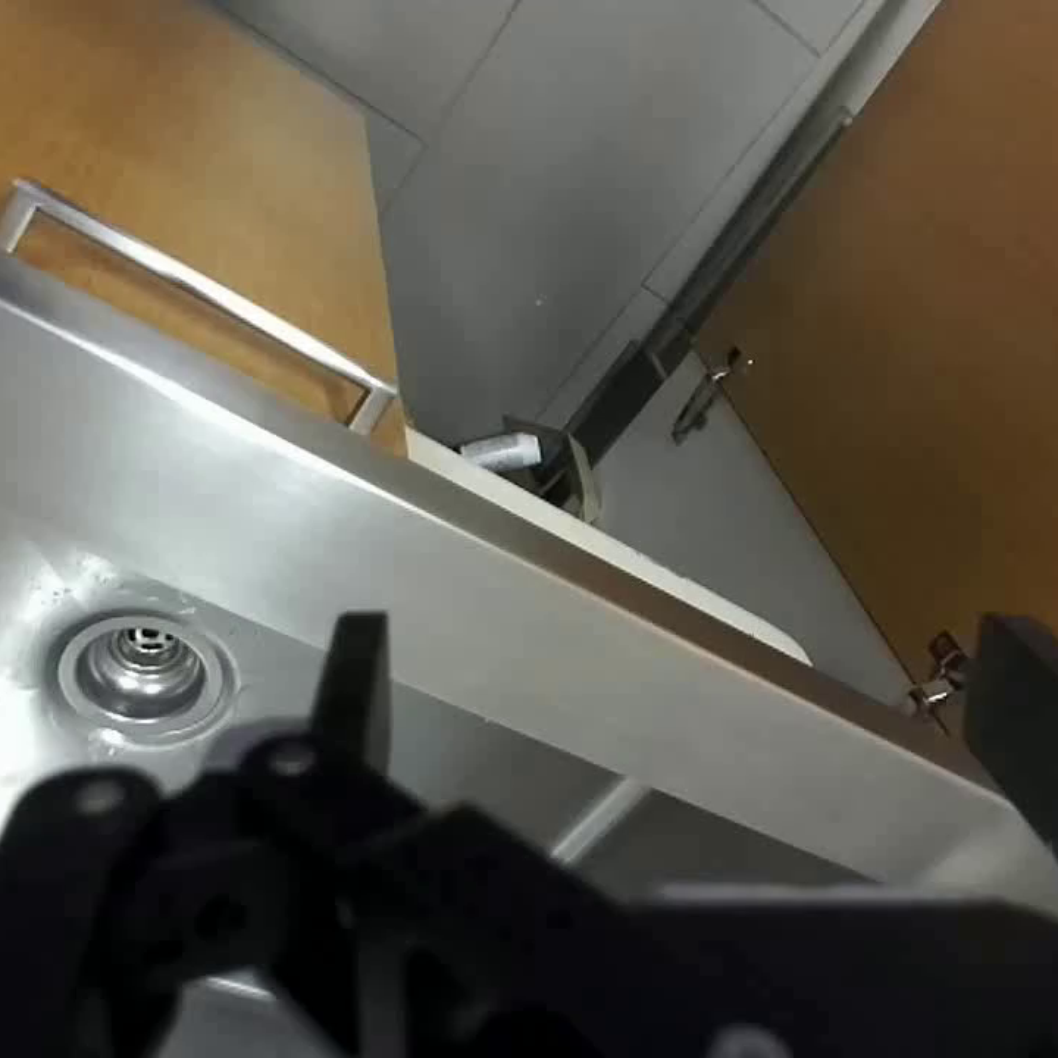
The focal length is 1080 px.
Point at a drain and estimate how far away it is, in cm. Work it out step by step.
Location: (141, 666)
Endpoints: (71, 638), (220, 712)
Apparent size = sqrt((220 - 71)^2 + (712 - 638)^2) = 166 px
True size: about 12.0 cm
Depth = focal length * true size / apparent size = 1080 * 12.0 / 166 = 78.1 cm
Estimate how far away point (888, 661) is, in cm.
80.3
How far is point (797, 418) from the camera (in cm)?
100.6
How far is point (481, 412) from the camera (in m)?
1.345
